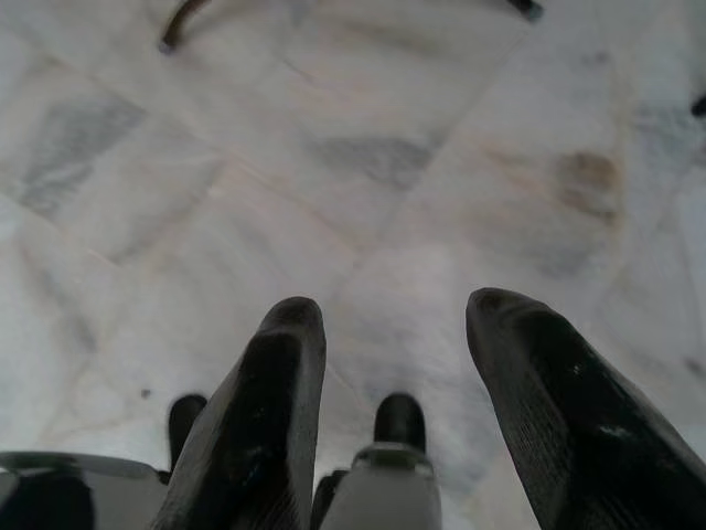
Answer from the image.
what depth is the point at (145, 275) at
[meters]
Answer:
0.704 meters.
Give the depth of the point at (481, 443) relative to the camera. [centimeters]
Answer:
60.5 centimeters.
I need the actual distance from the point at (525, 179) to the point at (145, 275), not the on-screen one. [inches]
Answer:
24.0 inches.
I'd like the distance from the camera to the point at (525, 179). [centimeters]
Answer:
67.5 centimeters.
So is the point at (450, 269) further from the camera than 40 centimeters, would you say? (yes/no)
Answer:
Yes.
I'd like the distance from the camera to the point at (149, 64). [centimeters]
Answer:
82.4 centimeters.
